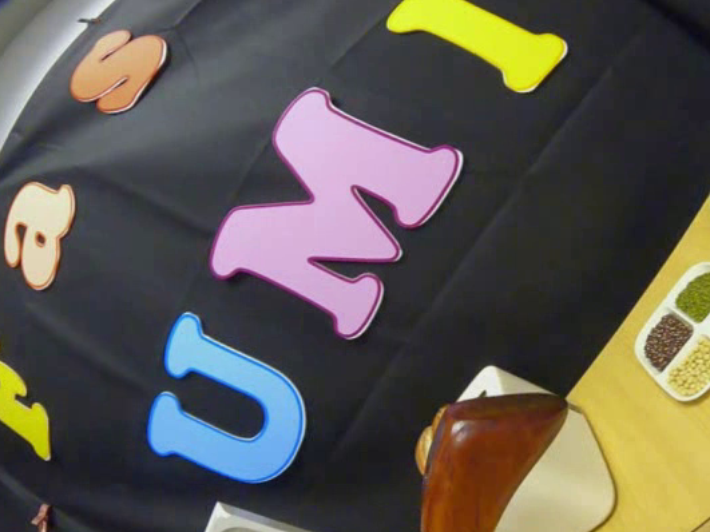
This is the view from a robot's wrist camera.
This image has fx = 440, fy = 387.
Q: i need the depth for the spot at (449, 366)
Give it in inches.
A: Roughly 26.6 inches from the viewpoint.
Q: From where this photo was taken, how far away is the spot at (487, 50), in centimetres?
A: Roughly 60.3 centimetres from the viewpoint.
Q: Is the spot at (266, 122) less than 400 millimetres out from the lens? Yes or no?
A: No
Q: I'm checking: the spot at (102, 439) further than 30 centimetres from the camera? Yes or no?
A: Yes
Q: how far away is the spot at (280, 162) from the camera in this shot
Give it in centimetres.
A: I'd say 69.0 centimetres.
